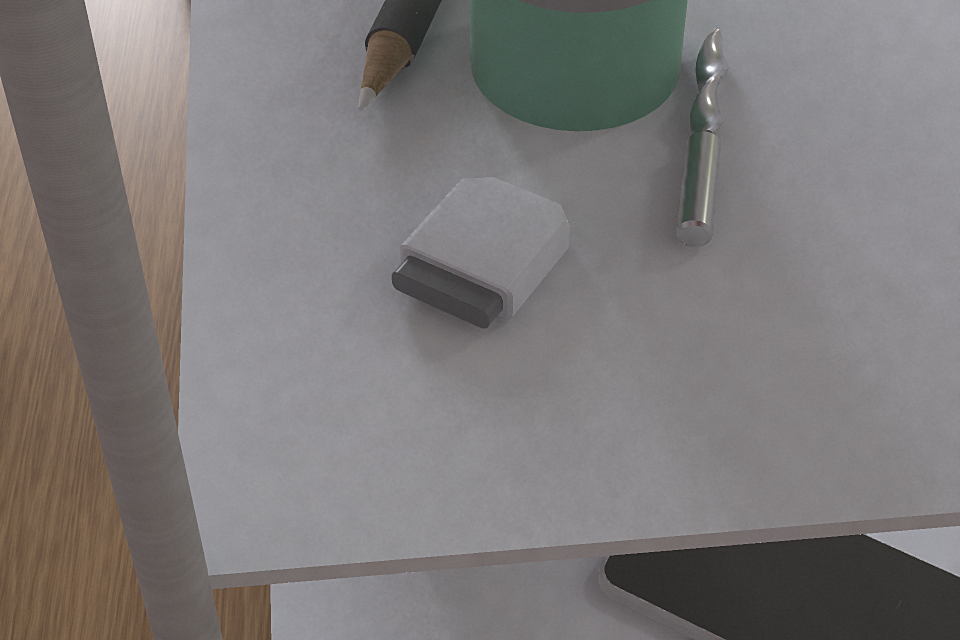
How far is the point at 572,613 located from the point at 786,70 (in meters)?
0.249

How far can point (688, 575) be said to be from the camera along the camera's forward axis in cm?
63.7

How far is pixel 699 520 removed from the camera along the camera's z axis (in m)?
0.368

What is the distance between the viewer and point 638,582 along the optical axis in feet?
2.083

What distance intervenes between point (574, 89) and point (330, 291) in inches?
3.49

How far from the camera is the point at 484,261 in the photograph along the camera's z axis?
1.338 ft

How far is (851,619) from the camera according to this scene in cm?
62.3

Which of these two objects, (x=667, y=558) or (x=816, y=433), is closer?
(x=816, y=433)

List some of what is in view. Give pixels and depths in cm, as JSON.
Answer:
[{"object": "plug", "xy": [482, 250], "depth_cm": 41.0}]

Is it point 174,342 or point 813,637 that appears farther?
point 174,342

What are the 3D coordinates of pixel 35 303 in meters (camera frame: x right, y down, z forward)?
(-0.201, -0.007, 0.754)

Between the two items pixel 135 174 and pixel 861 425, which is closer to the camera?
pixel 861 425

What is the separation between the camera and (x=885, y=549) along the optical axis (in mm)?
645

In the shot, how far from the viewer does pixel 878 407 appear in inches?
15.34

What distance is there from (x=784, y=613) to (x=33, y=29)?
1.477 ft

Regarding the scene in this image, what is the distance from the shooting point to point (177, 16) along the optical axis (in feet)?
2.947

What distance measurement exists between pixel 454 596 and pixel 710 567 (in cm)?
9.9

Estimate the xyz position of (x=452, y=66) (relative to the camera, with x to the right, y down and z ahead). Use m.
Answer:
(-0.008, -0.073, 0.476)
